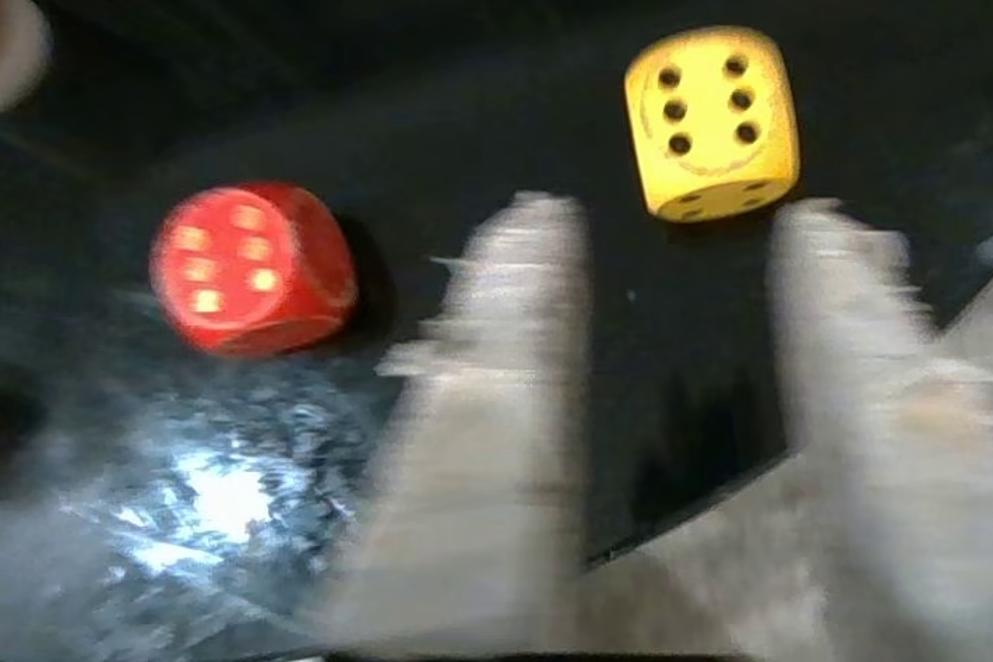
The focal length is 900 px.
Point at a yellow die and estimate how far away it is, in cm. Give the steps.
Position in the image: (711, 126)
Edges: (696, 31), (729, 217)
Span in pixels = sqrt((729 - 696)^2 + (217 - 31)^2) = 189 px
Real span: about 6.5 cm
Depth = focal length * real span / span in pixels = 900 * 6.5 / 189 = 31.0 cm
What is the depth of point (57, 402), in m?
0.359
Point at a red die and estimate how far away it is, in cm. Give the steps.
Position in the image: (253, 267)
Edges: (240, 185), (266, 355)
Span in pixels = sqrt((266 - 240)^2 + (355 - 185)^2) = 172 px
Real span: about 6.1 cm
Depth = focal length * real span / span in pixels = 900 * 6.1 / 172 = 31.9 cm
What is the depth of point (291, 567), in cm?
33.5
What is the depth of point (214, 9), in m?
0.383
